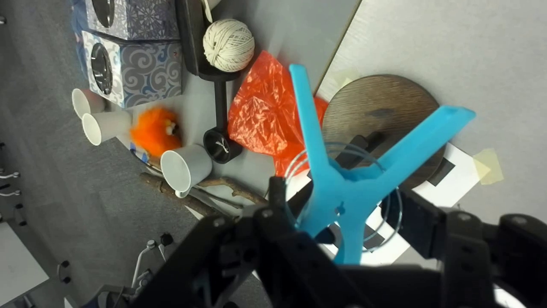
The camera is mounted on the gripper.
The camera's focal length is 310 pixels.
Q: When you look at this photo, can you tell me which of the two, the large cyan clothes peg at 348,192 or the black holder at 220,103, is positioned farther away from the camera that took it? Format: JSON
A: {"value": "black holder"}
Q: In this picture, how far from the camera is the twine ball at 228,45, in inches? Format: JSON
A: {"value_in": 18.8}
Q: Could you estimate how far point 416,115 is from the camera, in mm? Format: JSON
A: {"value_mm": 407}
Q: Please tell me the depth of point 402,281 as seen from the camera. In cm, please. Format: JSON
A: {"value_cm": 9.0}
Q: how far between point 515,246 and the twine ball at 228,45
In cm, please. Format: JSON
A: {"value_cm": 44.8}
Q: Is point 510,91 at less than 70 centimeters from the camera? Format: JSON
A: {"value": true}
